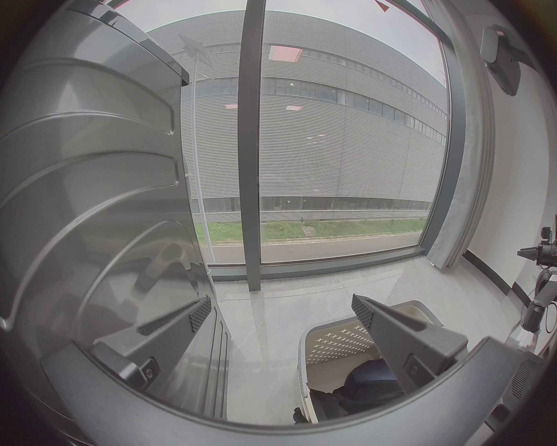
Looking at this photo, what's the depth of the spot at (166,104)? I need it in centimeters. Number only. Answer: 15.5
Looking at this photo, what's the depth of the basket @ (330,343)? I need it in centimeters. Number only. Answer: 32.8
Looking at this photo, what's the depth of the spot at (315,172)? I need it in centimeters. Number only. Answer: 70.2
